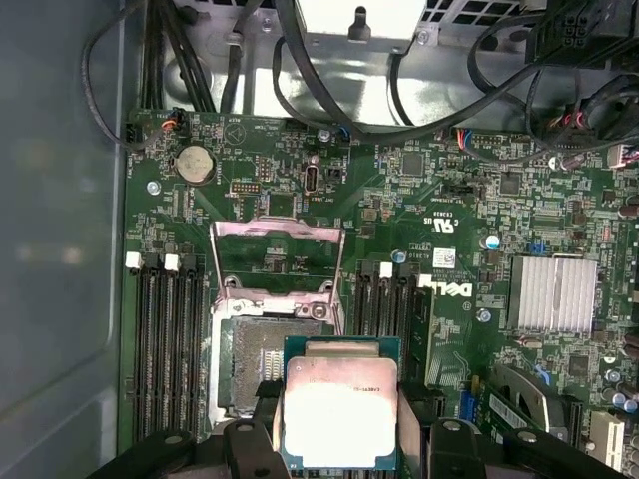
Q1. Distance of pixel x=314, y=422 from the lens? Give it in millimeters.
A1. Around 145mm

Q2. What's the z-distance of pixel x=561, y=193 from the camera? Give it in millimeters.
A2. Around 233mm

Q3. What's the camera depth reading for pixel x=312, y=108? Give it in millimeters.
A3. Around 237mm

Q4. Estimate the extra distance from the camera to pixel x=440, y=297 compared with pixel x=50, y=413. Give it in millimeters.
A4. Around 61mm

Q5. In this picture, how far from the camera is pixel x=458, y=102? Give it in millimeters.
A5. Around 241mm

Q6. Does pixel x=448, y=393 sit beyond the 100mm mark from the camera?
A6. Yes

